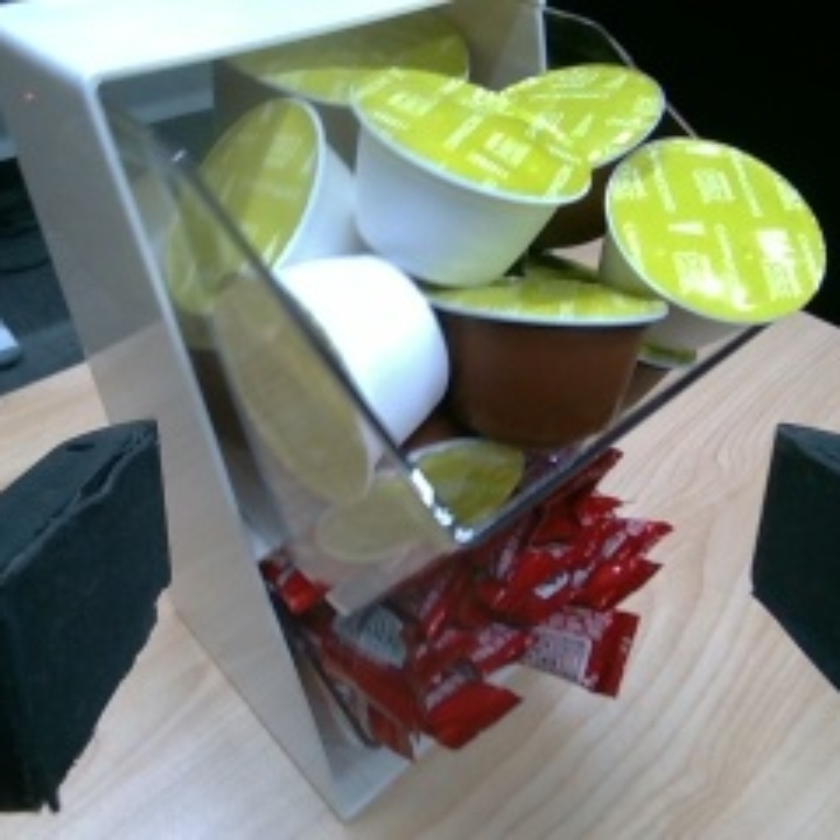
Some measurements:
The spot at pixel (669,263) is 21.4 cm above the table.
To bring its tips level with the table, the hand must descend 22.0 cm.
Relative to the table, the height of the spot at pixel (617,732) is 0.0 cm.
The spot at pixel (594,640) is 9.3 cm above the table.
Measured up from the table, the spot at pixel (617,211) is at 22.0 cm.
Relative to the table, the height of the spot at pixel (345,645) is 10.7 cm.
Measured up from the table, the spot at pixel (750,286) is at 21.0 cm.
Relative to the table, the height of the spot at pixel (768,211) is 21.7 cm.
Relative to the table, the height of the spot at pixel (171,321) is 20.0 cm.
